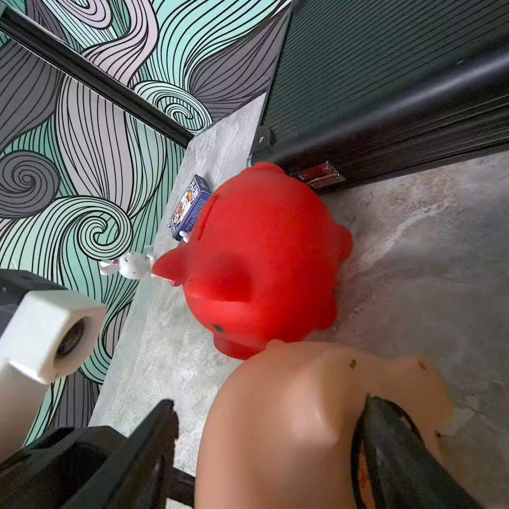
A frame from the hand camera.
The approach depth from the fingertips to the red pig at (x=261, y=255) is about 8 centimetres.
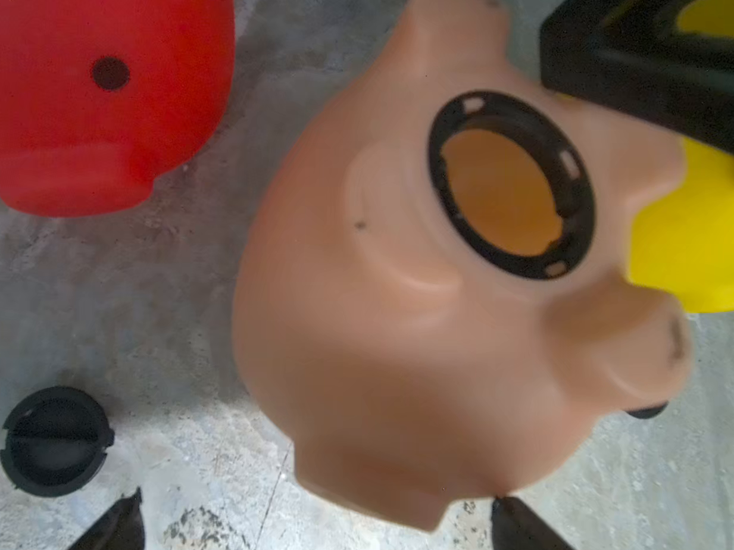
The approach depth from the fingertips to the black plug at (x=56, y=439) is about 4 centimetres.
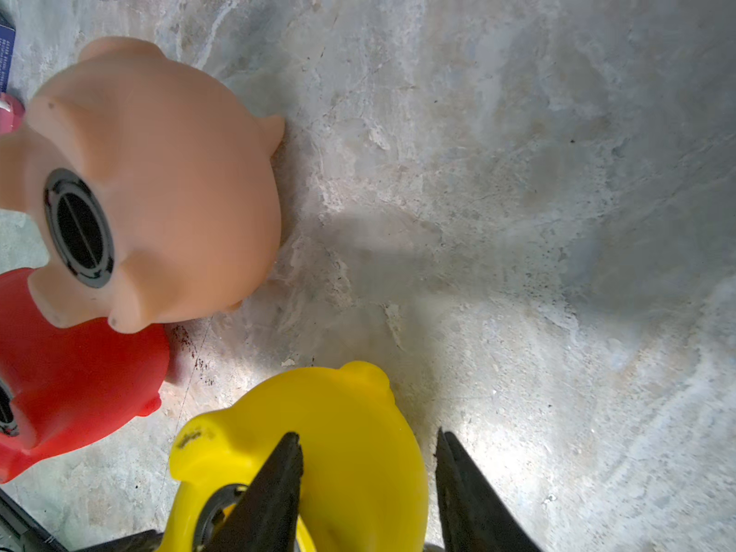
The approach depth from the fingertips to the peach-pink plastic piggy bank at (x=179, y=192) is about 5 centimetres.
